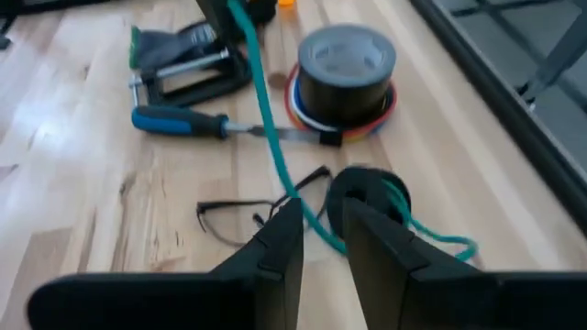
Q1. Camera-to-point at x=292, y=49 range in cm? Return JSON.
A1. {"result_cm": 45.1}

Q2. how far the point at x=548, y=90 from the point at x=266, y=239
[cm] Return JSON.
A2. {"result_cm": 181.7}

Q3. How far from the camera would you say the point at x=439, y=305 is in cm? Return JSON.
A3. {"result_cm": 4.9}

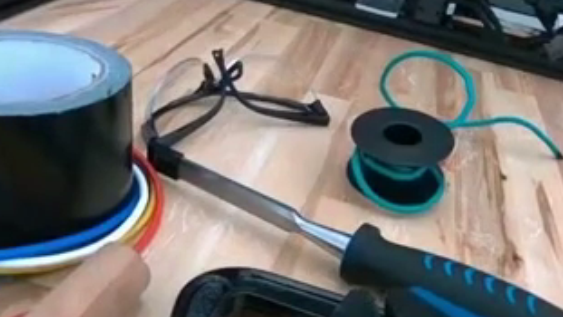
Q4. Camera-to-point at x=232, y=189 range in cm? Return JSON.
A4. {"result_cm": 33.3}

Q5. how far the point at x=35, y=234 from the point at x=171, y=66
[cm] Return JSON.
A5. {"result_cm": 26.8}

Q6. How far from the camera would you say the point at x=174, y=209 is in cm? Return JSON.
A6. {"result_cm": 33.7}

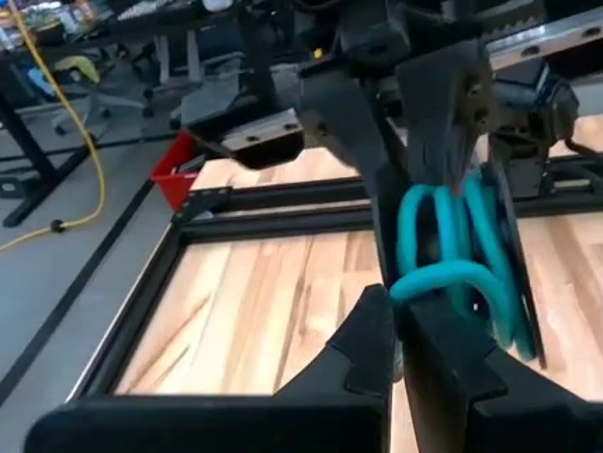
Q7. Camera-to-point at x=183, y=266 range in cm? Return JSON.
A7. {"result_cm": 50.4}

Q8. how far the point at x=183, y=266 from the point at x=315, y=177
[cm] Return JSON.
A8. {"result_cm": 18.9}

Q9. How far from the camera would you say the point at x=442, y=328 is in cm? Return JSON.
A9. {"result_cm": 7.7}

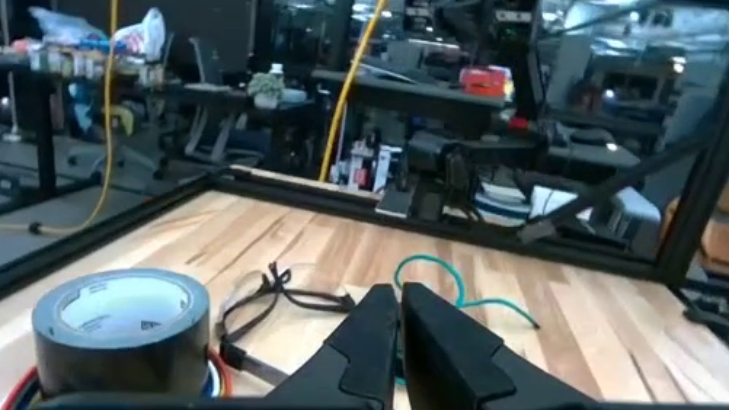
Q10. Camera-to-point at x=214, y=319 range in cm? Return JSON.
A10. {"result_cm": 42.8}

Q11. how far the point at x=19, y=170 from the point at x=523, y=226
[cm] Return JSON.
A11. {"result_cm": 339.2}

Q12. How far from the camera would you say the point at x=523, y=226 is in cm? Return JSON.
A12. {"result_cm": 72.4}

